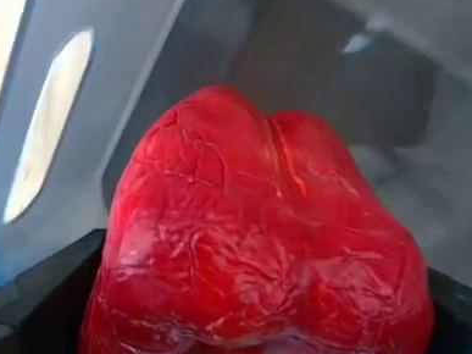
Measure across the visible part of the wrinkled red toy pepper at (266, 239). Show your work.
Actual size ≈ 5.3 cm
Edge pixels: (106, 239), (412, 239)
Apparent size = 412 − 106 = 306 px
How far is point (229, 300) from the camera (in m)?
0.060
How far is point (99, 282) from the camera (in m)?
0.070
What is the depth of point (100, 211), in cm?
18.3
